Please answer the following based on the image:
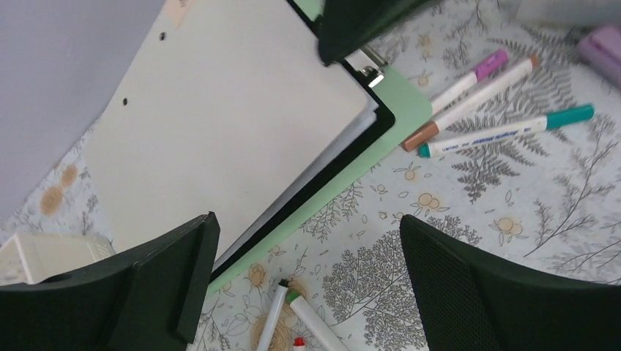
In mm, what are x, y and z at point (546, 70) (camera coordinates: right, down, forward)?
(190, -88, 252)

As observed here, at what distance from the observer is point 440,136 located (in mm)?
266

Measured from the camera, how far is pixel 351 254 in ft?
0.878

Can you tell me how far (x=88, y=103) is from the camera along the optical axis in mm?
404

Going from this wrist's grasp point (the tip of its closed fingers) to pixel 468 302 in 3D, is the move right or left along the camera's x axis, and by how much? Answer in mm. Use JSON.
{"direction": "right", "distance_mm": 44}

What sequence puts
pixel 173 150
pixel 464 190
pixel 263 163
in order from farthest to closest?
pixel 173 150 > pixel 464 190 > pixel 263 163

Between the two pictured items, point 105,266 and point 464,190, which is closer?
point 105,266

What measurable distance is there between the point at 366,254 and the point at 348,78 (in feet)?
0.494

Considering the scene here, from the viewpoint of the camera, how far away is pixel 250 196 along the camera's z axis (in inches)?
8.75

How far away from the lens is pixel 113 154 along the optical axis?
35.3 centimetres

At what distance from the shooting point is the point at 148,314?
0.282ft

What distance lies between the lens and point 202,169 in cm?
25.5

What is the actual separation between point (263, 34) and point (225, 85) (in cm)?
4.9

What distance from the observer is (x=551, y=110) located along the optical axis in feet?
0.796

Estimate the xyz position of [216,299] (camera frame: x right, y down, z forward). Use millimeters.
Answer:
(-91, 115, 298)

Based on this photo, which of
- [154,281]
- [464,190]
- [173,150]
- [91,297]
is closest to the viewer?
[91,297]

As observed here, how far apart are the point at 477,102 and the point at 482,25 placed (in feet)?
0.260

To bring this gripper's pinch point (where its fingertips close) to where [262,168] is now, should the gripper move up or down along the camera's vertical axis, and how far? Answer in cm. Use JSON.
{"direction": "up", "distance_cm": 2.6}

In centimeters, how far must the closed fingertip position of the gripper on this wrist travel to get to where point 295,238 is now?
14.3

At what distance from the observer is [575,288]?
2.22 inches

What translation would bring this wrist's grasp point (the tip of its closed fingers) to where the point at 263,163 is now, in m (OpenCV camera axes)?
(-0.031, -0.029, 0.066)

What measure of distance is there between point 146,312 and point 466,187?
0.238 meters

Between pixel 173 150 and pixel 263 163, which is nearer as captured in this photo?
pixel 263 163

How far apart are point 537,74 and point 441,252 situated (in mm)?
234

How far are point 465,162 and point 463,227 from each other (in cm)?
5.2

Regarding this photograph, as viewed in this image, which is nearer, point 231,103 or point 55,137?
point 231,103

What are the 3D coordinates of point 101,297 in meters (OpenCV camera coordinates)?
(-0.045, 0.026, 0.067)
